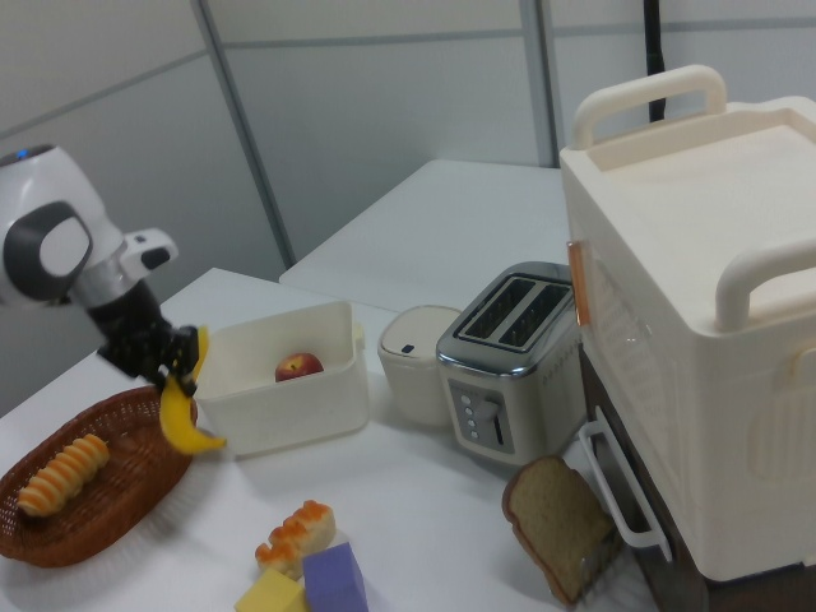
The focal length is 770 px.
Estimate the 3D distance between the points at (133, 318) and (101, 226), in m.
0.115
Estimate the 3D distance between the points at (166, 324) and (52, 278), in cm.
19.5
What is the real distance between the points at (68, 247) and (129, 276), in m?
0.104
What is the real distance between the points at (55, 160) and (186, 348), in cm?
26.4
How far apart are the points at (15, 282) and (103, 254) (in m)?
0.124
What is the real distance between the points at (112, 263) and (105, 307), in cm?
6.2
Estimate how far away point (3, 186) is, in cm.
77.9
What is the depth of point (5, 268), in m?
0.740
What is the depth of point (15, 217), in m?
0.758
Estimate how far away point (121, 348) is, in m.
0.963
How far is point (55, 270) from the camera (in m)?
0.768
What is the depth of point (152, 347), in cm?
94.2
